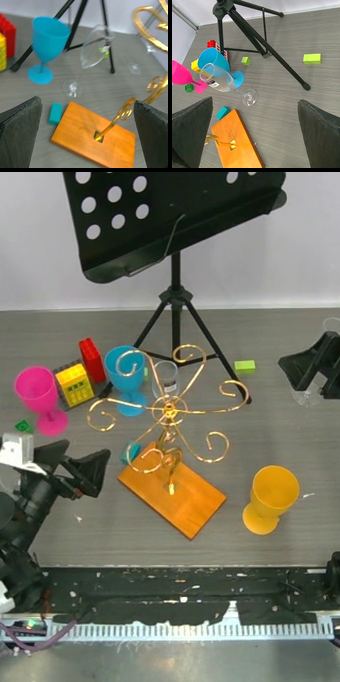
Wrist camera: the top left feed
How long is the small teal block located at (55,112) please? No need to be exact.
around 55 mm
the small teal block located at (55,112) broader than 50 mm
no
